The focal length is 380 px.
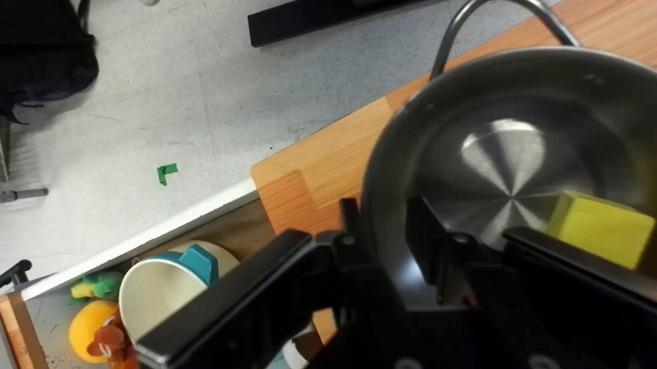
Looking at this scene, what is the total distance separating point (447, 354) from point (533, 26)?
20.0 cm

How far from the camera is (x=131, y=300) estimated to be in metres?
0.376

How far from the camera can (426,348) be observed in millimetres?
76

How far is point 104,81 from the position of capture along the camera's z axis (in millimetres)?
1114

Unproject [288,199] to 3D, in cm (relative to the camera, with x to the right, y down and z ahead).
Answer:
(-2.7, 1.0, 26.4)

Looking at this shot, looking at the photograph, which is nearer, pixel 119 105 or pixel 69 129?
pixel 119 105

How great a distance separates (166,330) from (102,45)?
4.158 feet

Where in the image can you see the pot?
(447, 35)

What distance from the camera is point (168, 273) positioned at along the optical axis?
38.8 centimetres

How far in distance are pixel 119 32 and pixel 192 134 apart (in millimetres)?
378

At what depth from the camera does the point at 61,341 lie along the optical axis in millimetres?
418

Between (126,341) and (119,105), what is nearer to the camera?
(126,341)

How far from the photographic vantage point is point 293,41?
878mm

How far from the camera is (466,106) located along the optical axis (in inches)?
7.58

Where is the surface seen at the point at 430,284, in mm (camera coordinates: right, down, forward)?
(38, 37, 138)

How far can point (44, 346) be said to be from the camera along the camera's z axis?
15.92 inches

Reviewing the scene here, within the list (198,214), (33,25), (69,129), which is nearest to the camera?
(198,214)

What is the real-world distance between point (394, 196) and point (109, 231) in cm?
121.7
